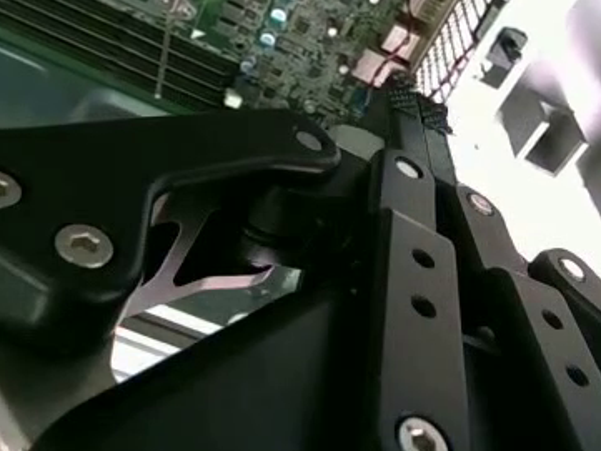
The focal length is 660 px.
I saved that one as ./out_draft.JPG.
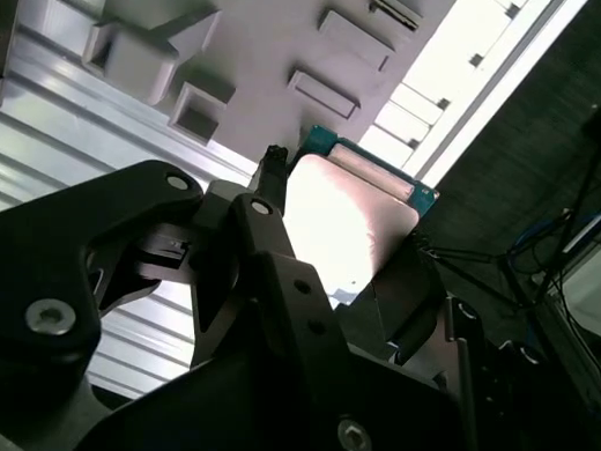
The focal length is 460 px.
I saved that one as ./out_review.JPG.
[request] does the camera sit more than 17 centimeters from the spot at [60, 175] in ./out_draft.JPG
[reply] nope
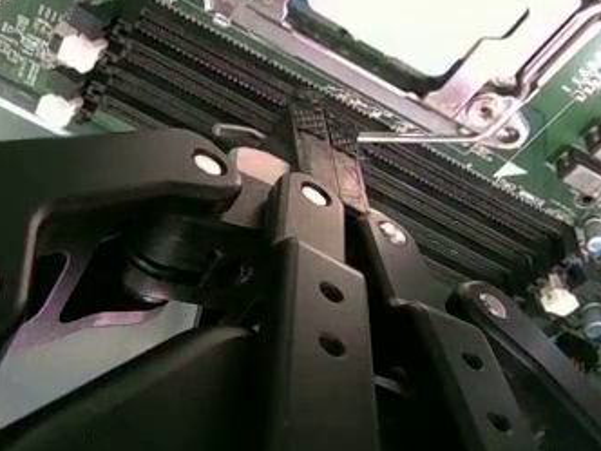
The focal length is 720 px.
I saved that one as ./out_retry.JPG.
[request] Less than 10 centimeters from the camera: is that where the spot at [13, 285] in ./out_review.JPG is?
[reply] yep
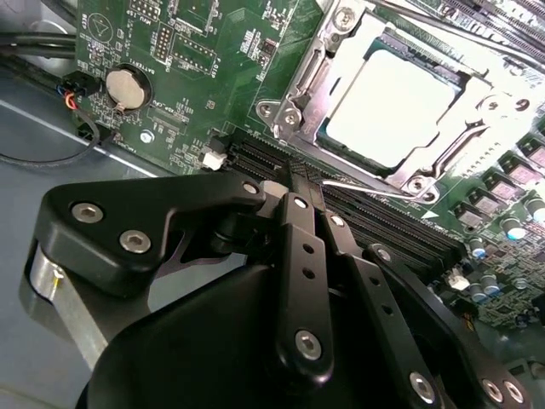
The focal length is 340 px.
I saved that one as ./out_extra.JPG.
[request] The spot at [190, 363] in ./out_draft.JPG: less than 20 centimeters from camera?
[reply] yep
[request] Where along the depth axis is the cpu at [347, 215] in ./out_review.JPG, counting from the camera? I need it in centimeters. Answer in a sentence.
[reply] The cpu at [347, 215] in ./out_review.JPG has a depth from the camera of 14.1 centimeters.
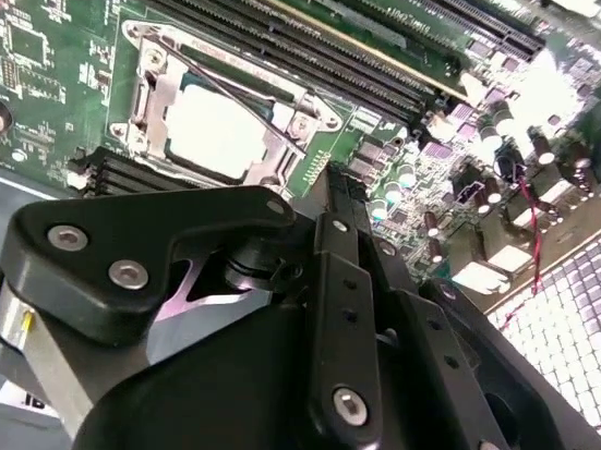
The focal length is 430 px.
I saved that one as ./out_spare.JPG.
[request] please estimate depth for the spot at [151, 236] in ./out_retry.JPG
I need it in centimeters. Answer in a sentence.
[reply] The camera sees the spot at [151, 236] in ./out_retry.JPG at a depth of 10.7 centimeters.
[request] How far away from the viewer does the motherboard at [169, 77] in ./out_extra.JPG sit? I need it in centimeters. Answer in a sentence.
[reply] The motherboard at [169, 77] in ./out_extra.JPG has a depth from the camera of 16.2 centimeters.
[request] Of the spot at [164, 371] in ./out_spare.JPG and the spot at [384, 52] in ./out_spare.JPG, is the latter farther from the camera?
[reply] yep
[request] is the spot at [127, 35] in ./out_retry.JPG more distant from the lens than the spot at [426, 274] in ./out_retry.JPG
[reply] yep
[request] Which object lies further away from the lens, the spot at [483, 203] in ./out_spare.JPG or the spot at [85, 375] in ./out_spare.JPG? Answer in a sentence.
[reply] Of the spot at [483, 203] in ./out_spare.JPG and the spot at [85, 375] in ./out_spare.JPG, the camera is farther from the spot at [483, 203] in ./out_spare.JPG.
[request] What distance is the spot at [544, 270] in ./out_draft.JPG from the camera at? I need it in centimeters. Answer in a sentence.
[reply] The spot at [544, 270] in ./out_draft.JPG is at a depth of 11.4 centimeters.
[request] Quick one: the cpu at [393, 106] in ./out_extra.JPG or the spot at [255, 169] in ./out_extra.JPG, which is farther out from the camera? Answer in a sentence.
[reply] Between the spot at [255, 169] in ./out_extra.JPG and the cpu at [393, 106] in ./out_extra.JPG, the more distant from the lens is the spot at [255, 169] in ./out_extra.JPG.
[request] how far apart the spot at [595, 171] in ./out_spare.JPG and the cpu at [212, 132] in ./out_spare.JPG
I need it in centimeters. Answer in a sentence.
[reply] Measured in 3D, the distance from the spot at [595, 171] in ./out_spare.JPG to the cpu at [212, 132] in ./out_spare.JPG is 17.5 centimeters.
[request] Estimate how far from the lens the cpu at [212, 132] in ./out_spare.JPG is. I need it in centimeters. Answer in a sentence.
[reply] Measured from the camera, the cpu at [212, 132] in ./out_spare.JPG is 20.4 centimeters away.
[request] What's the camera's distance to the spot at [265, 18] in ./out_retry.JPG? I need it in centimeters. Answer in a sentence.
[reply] The depth of the spot at [265, 18] in ./out_retry.JPG is 17.0 centimeters.
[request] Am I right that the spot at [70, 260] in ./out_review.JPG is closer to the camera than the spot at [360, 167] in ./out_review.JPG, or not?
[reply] yep
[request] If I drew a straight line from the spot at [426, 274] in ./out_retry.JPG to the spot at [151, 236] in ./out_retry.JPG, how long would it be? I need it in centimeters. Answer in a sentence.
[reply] The estimated distance from the spot at [151, 236] in ./out_retry.JPG to the spot at [426, 274] in ./out_retry.JPG is 4.5 centimeters.
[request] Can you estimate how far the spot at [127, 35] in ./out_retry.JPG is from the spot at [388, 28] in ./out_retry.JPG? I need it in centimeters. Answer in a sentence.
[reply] Going straight from the spot at [388, 28] in ./out_retry.JPG to the spot at [127, 35] in ./out_retry.JPG covers 6.2 centimeters.
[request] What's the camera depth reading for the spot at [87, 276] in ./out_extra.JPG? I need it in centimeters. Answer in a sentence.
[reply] The camera is separated from the spot at [87, 276] in ./out_extra.JPG by 6.8 centimeters.
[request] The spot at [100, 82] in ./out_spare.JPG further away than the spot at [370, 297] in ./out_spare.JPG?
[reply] yep
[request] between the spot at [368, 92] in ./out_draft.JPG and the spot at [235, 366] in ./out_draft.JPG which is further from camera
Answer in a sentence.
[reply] Ranking the spot at [368, 92] in ./out_draft.JPG and the spot at [235, 366] in ./out_draft.JPG by depth, the farther comes out as the spot at [368, 92] in ./out_draft.JPG.
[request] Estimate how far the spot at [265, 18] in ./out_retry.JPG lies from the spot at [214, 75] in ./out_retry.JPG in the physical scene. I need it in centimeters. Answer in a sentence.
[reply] The 3D distance between the spot at [214, 75] in ./out_retry.JPG and the spot at [265, 18] in ./out_retry.JPG comes to 2.3 centimeters.
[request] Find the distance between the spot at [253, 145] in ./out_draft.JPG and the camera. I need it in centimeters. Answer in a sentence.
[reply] The z-distance from the camera to the spot at [253, 145] in ./out_draft.JPG is 10.5 centimeters.
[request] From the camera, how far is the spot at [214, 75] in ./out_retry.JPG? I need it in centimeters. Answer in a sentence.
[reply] From the lens, the spot at [214, 75] in ./out_retry.JPG is about 18.5 centimeters away.
